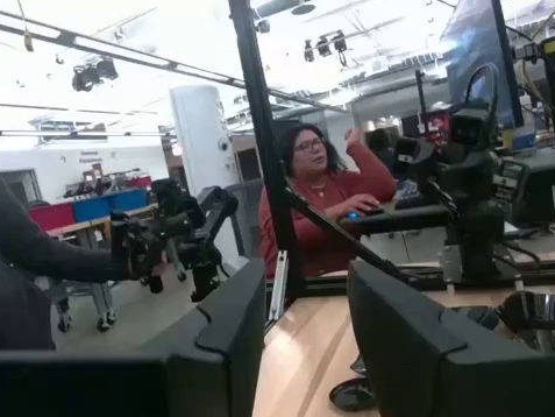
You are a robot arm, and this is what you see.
1. please estimate depth for the spot at pixel x=153, y=133
Give it in metres. Reply in plain English.
That's 4.73 m.
2. please estimate depth for the spot at pixel x=8, y=23
Give it in metres. Reply in plain English.
That's 3.02 m.
3. please estimate depth for the spot at pixel x=172, y=165
Give it in metres. Reply in plain English.
That's 4.93 m.
4. please estimate depth for the spot at pixel x=168, y=49
Give it in metres. Reply in plain English.
That's 4.06 m.
5. please estimate depth for the spot at pixel x=144, y=32
Give it in metres. Reply in plain English.
That's 3.92 m.
6. please estimate depth for the spot at pixel x=23, y=176
Give it in metres. Reply in plain English.
That's 4.01 m.
